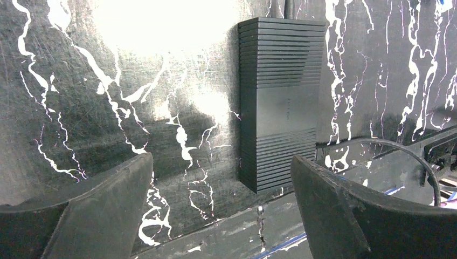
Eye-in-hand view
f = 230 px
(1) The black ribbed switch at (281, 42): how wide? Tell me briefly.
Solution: The black ribbed switch at (281, 42) measures 6.8 cm across.
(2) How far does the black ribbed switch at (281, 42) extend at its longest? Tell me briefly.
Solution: The physical length of the black ribbed switch at (281, 42) comes to roughly 13.7 cm.
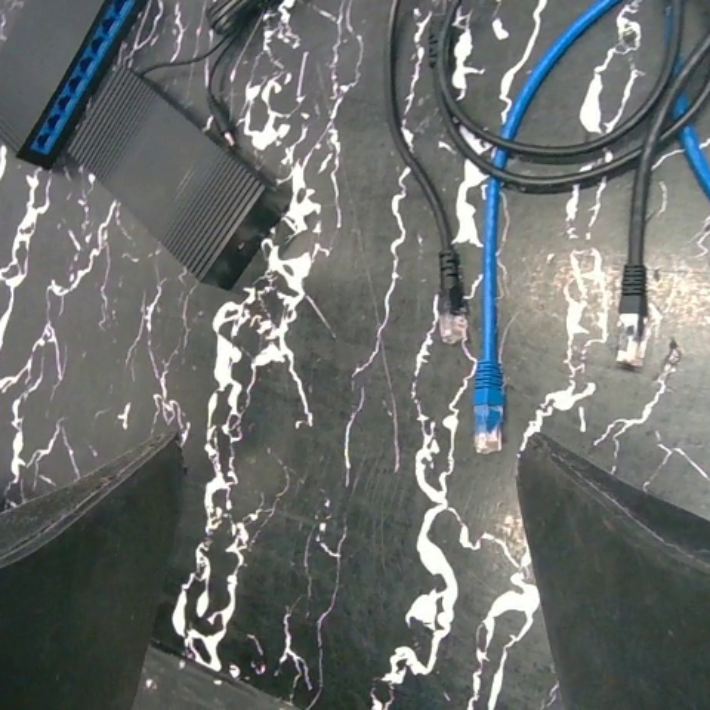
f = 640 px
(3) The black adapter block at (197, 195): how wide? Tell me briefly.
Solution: The black adapter block at (197, 195) measures 6.6 cm across.
